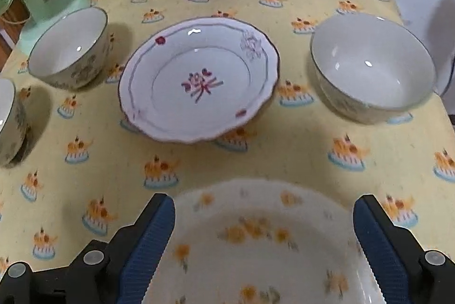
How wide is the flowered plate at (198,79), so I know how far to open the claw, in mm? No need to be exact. approximately 174 mm
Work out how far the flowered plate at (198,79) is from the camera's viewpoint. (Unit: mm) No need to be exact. approximately 325 mm
